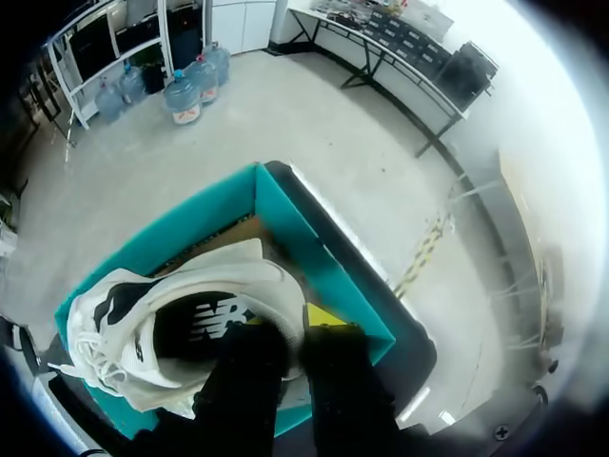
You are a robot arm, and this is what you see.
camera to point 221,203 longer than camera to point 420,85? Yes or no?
No.

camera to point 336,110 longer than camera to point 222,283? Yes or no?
Yes.

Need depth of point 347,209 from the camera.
1.34 m.

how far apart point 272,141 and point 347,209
0.74 m.

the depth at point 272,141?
1.38 m.

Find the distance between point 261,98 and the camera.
1.51 m.

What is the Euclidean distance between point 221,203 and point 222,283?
0.19 m.

